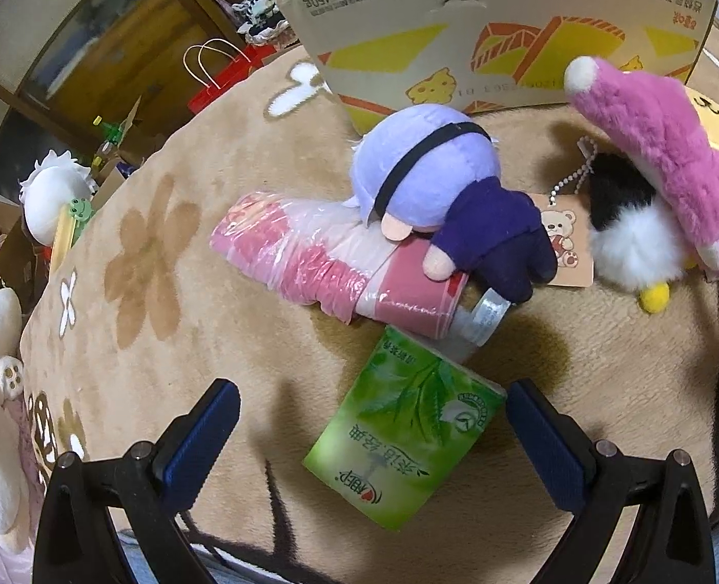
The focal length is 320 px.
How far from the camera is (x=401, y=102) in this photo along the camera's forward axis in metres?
0.15

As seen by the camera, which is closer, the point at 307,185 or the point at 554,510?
the point at 554,510

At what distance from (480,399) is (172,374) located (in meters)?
0.19

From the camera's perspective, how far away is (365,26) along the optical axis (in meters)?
0.10

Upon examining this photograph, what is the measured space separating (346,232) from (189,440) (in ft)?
0.34

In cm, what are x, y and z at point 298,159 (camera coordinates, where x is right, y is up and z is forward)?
(-4.1, 8.7, 19.4)

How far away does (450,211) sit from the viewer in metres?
0.12

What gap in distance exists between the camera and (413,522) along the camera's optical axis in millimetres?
122

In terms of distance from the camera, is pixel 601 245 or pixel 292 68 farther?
pixel 292 68

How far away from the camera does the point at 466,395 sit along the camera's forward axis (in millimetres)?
100

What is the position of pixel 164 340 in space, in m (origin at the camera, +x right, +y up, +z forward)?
(-0.142, -0.035, 0.197)

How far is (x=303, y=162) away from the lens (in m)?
0.19

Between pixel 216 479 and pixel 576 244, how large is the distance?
243 mm

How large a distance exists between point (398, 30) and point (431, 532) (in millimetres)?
232

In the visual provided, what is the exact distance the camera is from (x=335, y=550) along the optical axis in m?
0.13

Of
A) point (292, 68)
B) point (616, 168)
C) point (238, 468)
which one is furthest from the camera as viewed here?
point (292, 68)

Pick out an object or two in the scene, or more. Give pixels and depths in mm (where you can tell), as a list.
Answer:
- green tissue pack (404, 429): 104 mm
- pink plastic-wrapped roll (326, 268): 135 mm
- lilac-headed doll (444, 186): 115 mm
- red bag (223, 74): 569 mm
- pink furry plush (670, 160)

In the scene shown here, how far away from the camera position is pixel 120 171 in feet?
1.92
